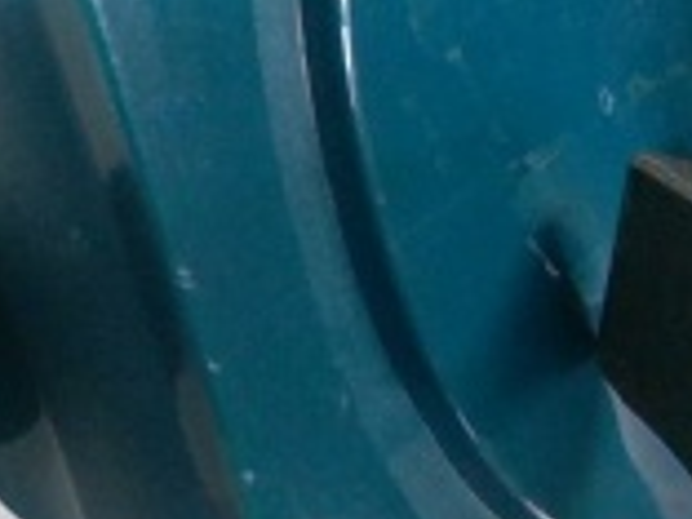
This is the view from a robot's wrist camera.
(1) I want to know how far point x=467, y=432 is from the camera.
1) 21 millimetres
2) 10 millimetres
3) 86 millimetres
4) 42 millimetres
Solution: 3
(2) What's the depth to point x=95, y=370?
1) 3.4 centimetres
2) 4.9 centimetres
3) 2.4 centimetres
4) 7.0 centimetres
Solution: 4
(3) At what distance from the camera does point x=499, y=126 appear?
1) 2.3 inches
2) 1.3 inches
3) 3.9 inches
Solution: 3
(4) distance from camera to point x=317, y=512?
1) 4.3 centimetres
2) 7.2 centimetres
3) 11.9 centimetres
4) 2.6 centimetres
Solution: 2
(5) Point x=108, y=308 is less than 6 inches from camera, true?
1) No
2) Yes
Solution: 2
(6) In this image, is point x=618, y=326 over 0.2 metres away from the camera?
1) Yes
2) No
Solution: 2
